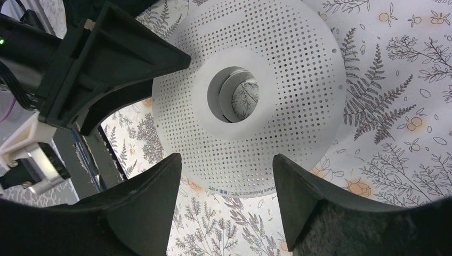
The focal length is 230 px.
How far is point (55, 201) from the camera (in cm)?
46.0
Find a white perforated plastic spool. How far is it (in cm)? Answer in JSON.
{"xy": [272, 34], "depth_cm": 20.5}
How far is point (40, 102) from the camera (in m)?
0.173
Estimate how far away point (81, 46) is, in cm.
19.2
